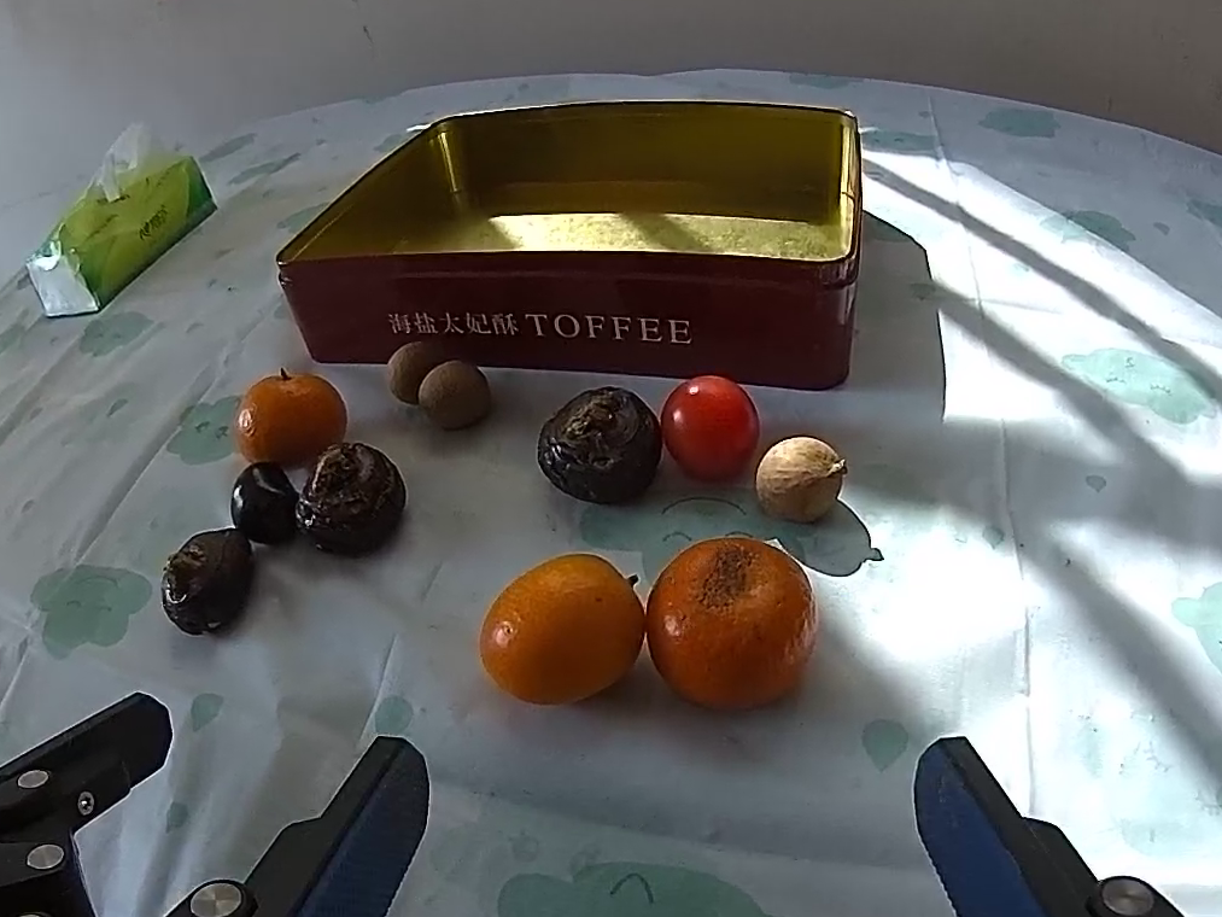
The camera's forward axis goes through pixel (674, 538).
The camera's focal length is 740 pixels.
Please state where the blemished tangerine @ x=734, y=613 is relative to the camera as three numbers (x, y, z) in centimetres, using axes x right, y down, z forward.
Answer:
(1.4, 1.4, 16.5)
